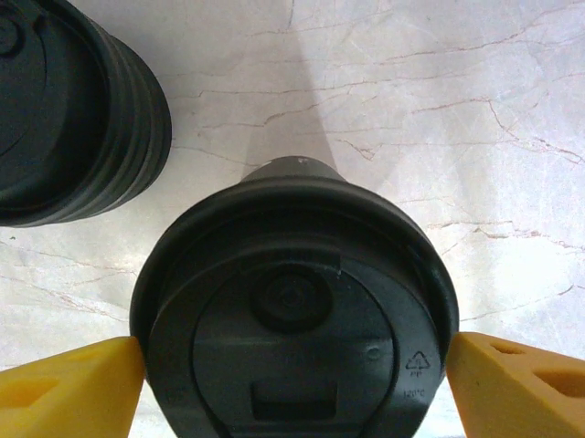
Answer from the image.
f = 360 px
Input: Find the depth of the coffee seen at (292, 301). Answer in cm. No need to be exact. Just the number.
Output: 8
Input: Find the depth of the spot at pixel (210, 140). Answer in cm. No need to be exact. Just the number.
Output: 19
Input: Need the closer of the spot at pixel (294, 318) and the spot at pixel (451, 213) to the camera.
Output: spot at pixel (294, 318)
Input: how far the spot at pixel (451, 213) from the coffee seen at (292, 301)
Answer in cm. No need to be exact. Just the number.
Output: 15
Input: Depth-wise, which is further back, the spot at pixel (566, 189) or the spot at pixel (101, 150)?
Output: spot at pixel (566, 189)
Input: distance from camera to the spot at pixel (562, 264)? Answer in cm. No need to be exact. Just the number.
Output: 21
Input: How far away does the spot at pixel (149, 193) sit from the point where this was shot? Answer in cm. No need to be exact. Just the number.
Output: 20
